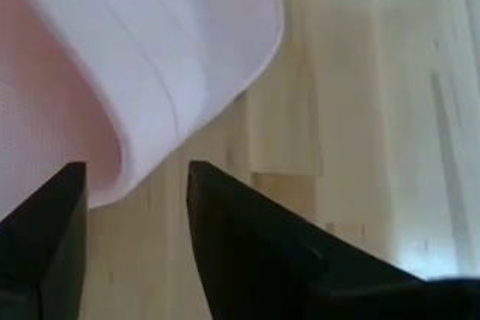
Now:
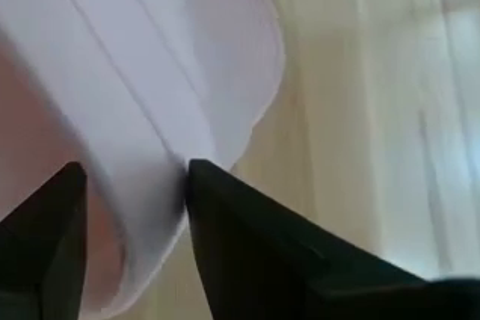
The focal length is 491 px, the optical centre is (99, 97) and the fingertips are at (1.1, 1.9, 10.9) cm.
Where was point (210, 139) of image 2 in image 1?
[205, 92]
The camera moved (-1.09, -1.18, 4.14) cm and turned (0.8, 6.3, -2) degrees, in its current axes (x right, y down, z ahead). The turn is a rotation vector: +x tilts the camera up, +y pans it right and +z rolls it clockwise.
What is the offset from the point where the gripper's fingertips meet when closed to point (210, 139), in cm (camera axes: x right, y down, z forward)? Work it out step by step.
Same point in image 1: (205, 92)
Lens distortion: small
Without the rotation = (205, 92) rotated by (-0.8, -6.3, 2) degrees = (150, 102)
Disparity in x = 150 - 210 = -60 px
Pixels from centre = 150 - 99 = 51 px
Depth = (focal length * move right - pixels from centre * move ahead) / disparity = (491 * (-1.09) - 51 * 4.14) / (-60) = (-535.19 - 211.14) / (-60) = -746.33 / (-60) = 12.4 cm
Right of the camera = (x - centre x) * depth / focal length = (210 - 99) * 12.4 / 491 = 2.8 cm
Down from the camera = (y - centre y) * depth / focal length = (139 - 97) * 12.4 / 491 = 1.1 cm
From the fingertips = (right, down, depth) - fingertips = (2.8, 1.1, 12.4) - (1.1, 1.9, 10.9) = (1.7, -0.8, 1.5) cm
Would the fingertips close on that exact spot? no
